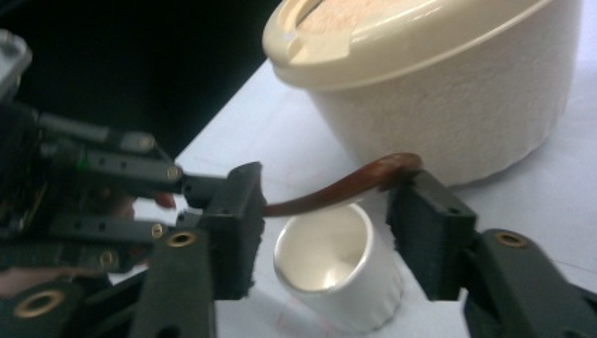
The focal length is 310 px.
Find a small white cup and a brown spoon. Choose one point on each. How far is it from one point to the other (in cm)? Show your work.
Small white cup: pixel (334, 259), depth ≈ 22.4 cm
Brown spoon: pixel (389, 172), depth ≈ 8.1 cm
Offset across the image ≈ 6.6 cm
Depth offset = 22.4 − 8.1 = 14.3 cm
Total distance = √(offset across the image² + depth offset²) = √(6.6² + 14.3²) = 15.7 cm
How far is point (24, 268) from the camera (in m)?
0.12
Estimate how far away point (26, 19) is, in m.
0.85
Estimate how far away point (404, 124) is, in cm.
17.7
